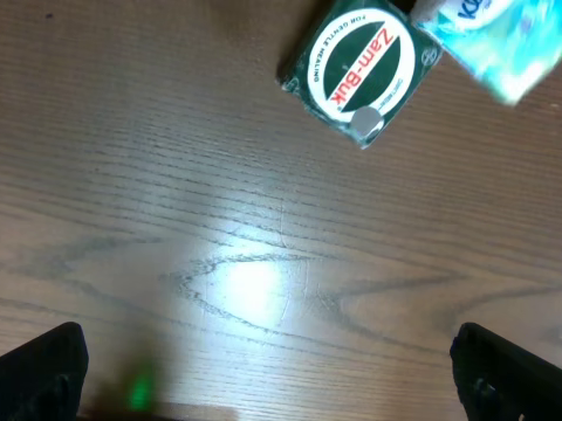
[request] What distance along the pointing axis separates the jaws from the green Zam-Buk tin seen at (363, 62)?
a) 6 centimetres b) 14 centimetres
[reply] b)
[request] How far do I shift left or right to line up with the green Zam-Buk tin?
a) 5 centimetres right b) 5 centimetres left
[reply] a)
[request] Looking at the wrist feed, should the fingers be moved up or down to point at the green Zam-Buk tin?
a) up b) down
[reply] a)
